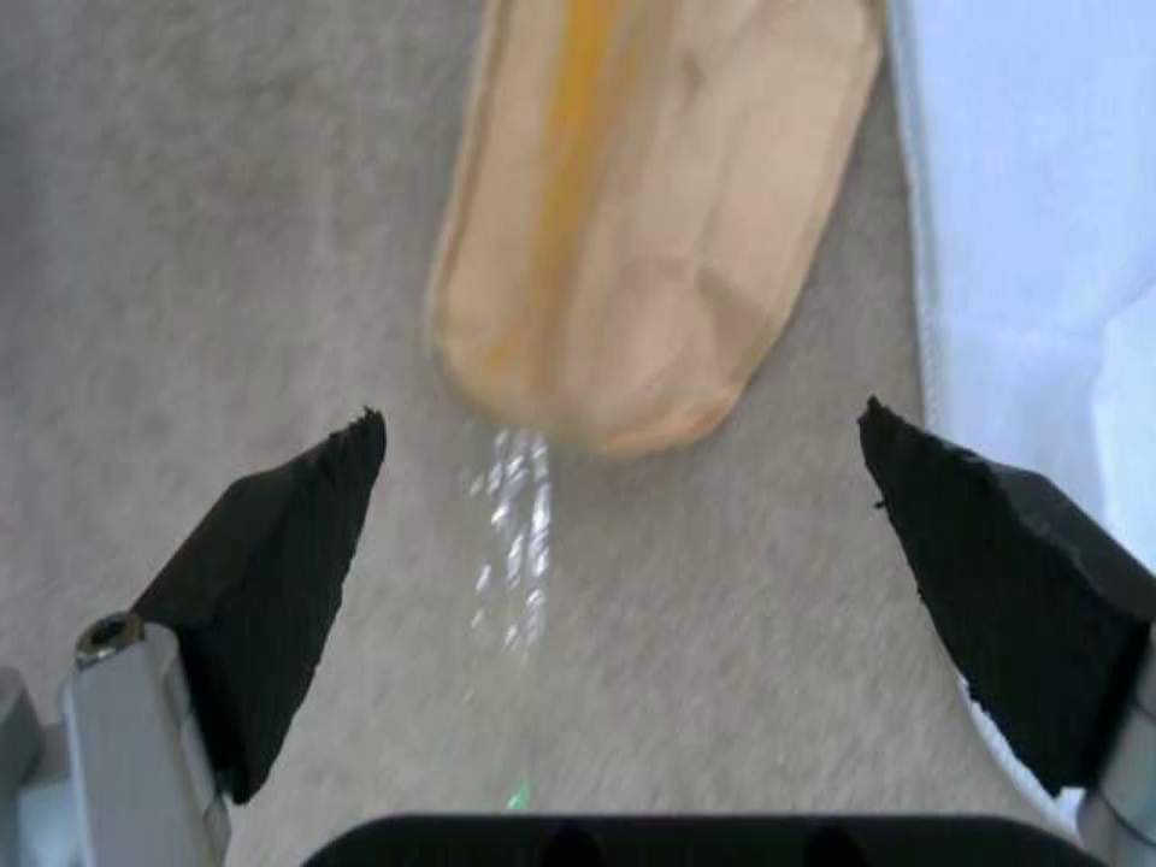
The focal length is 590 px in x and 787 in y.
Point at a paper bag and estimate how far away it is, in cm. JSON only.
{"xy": [649, 202], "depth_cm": 16.3}
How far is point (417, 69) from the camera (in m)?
0.25
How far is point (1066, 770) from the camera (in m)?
0.08
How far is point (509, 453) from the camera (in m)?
0.25
